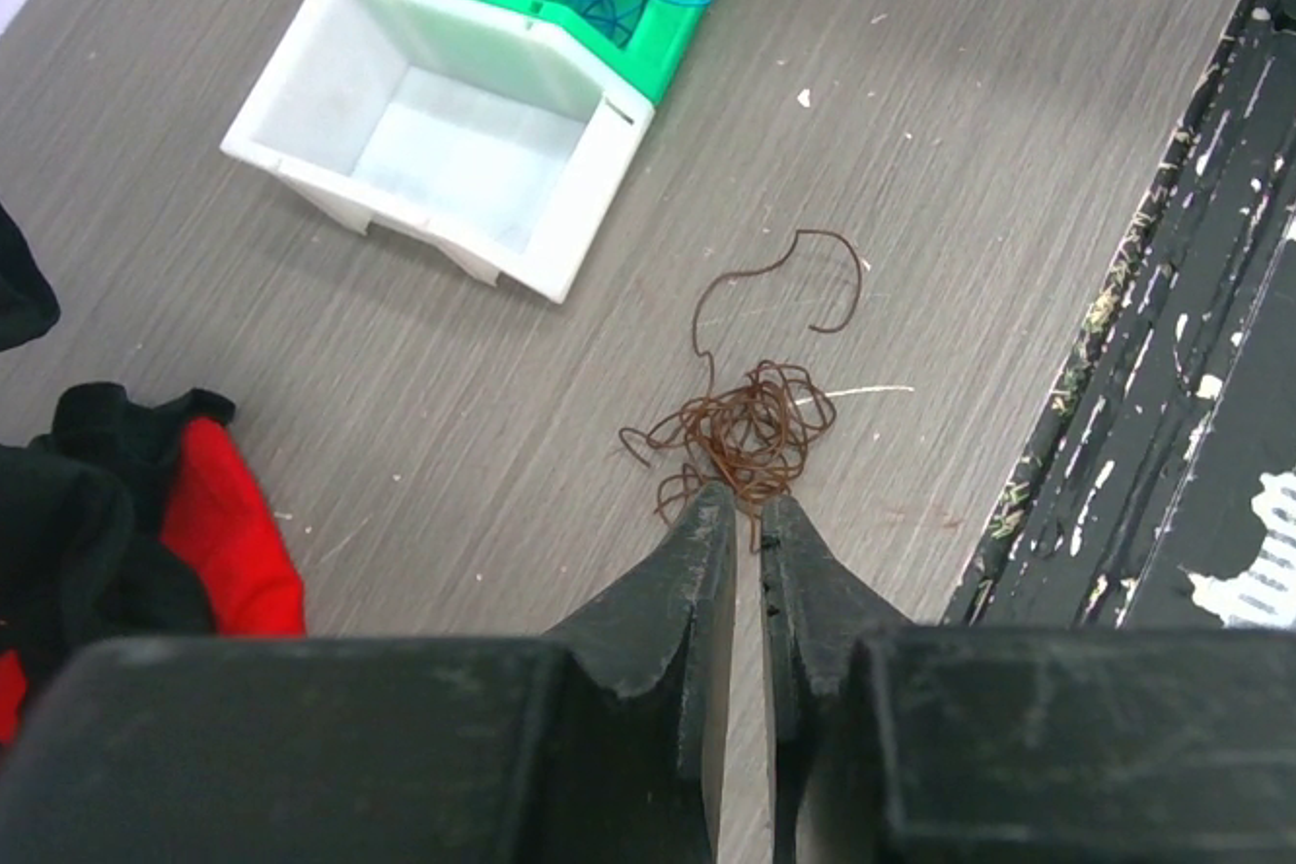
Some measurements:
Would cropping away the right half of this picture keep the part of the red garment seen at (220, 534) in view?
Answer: yes
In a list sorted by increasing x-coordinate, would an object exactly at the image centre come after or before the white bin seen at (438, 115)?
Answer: after
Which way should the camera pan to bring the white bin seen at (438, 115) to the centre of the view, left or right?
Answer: left
